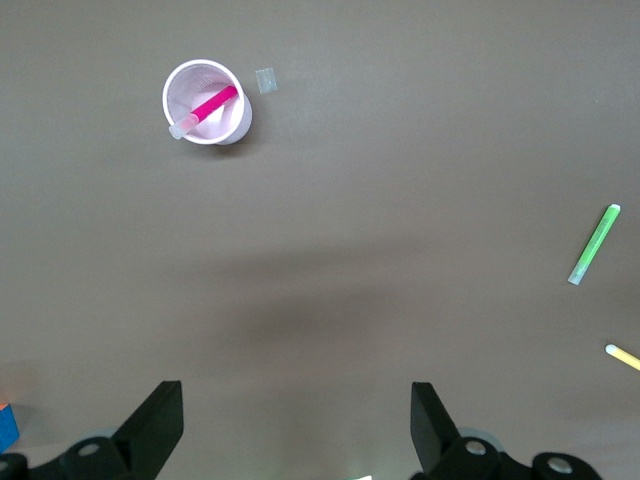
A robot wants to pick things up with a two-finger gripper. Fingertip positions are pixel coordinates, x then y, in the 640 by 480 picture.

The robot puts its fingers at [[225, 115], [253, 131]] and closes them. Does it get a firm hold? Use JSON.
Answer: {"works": true}

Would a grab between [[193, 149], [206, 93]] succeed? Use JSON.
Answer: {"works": true}

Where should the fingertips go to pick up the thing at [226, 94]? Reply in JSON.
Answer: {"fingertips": [[158, 97], [209, 126]]}

